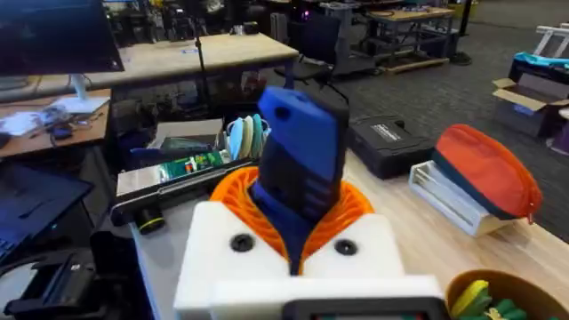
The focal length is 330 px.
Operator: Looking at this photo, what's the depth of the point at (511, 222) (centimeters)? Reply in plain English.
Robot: Depth: 63.7 centimeters.
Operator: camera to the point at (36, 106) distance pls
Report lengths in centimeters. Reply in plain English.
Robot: Close to 124.5 centimeters.
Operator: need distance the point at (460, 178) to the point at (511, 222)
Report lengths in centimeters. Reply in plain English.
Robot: They're about 13.2 centimeters apart.
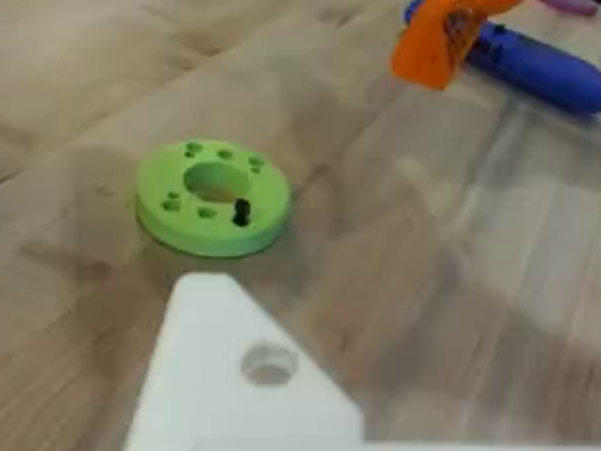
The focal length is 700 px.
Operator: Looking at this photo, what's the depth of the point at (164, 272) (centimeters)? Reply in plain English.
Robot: Depth: 37.3 centimeters.
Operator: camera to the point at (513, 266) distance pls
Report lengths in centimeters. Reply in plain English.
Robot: Close to 43.4 centimeters.
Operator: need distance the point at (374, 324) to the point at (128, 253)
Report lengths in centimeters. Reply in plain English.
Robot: They're about 13.5 centimeters apart.
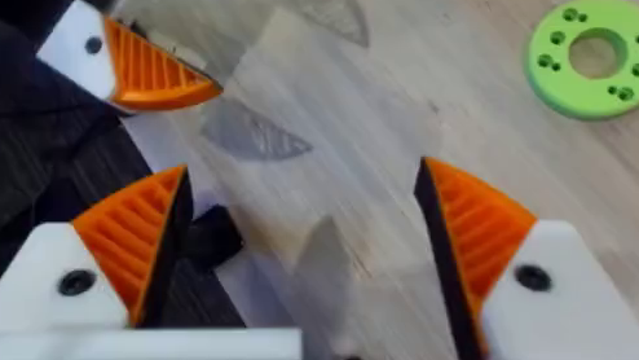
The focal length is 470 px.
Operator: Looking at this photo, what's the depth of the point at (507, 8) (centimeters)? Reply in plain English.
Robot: Depth: 38.3 centimeters.
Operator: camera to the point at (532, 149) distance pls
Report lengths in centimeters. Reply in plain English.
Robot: Close to 37.2 centimeters.
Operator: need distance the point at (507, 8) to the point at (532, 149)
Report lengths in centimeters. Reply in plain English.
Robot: They're about 11.6 centimeters apart.
